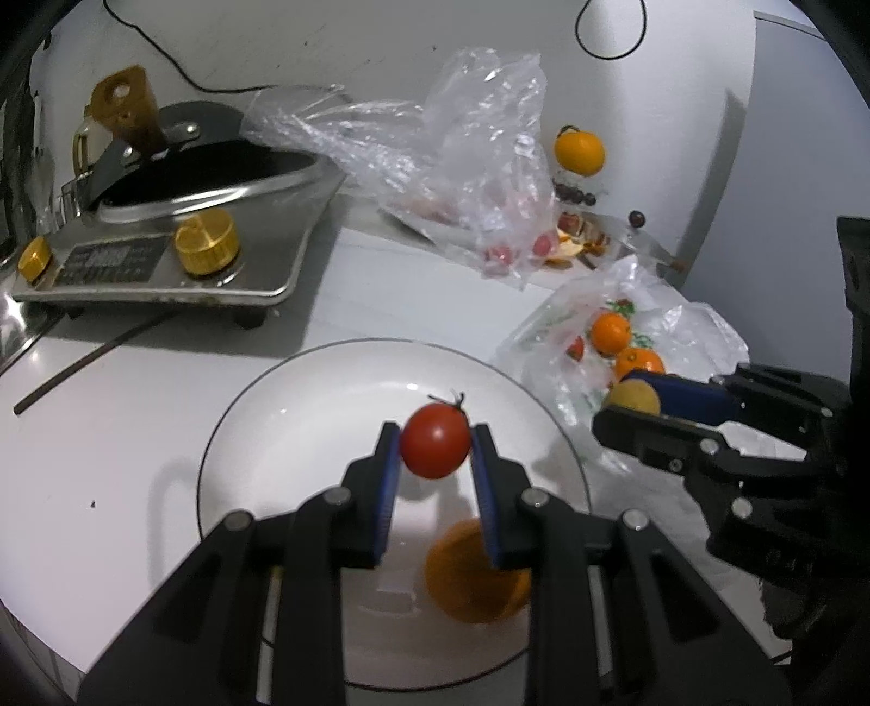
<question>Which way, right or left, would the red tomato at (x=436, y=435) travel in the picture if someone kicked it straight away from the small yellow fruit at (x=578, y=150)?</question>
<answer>left</answer>
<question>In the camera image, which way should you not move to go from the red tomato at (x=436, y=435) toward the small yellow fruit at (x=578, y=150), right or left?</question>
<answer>left</answer>
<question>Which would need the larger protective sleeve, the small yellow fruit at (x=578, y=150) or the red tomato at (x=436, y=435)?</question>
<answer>the small yellow fruit</answer>
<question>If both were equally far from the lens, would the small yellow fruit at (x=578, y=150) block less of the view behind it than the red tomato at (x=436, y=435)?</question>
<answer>no</answer>
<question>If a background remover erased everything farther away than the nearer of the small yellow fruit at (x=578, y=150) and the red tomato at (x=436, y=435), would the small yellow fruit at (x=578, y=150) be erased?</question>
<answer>yes</answer>
